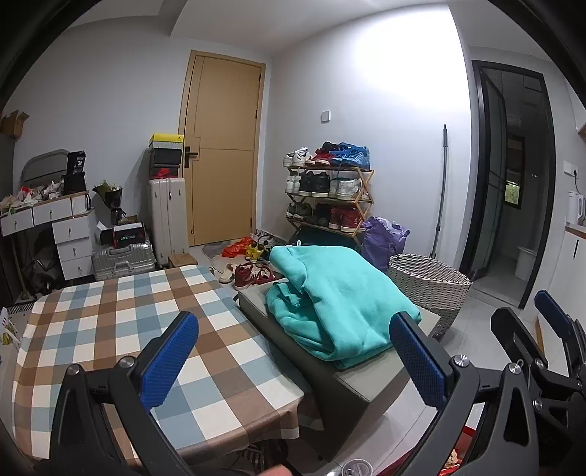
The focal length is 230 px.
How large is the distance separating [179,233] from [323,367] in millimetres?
1515

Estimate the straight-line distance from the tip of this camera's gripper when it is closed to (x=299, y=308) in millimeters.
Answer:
276

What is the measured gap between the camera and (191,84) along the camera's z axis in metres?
1.580

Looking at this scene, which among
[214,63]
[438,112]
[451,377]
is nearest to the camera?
[451,377]

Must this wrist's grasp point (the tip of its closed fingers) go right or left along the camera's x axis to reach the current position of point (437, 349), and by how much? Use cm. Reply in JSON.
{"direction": "right", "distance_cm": 6.4}

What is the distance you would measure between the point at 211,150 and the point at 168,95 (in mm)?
740

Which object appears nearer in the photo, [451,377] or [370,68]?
[451,377]

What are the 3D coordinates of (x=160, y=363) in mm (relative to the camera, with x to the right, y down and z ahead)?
(-57, 48, 75)

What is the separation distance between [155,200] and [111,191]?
1.422ft

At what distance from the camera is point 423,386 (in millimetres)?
74

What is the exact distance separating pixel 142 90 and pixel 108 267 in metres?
1.541

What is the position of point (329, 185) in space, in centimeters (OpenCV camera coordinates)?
(22.1, -39.6, 139.0)

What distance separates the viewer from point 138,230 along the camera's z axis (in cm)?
117.9

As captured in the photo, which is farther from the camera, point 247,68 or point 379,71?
point 247,68

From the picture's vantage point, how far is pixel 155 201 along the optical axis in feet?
4.374

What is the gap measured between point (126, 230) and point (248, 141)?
1582mm

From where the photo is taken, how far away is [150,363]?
7.1cm

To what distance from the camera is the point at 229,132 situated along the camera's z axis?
202.1 centimetres

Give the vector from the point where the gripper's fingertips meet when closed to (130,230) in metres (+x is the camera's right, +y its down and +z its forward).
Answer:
(-1.013, -0.145, 1.008)

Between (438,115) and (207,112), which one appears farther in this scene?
(207,112)

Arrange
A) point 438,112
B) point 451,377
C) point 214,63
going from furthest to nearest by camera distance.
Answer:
point 214,63, point 438,112, point 451,377

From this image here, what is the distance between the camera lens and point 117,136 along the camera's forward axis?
1.292 metres

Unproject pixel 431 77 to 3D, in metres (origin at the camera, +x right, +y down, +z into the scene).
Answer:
(0.825, -1.030, 0.881)

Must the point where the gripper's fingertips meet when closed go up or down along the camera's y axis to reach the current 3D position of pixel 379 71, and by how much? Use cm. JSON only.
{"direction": "up", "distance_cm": 126.2}

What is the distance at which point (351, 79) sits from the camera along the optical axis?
133.7 cm

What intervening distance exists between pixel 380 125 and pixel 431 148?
0.394 m

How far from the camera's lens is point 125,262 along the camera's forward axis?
3.683ft
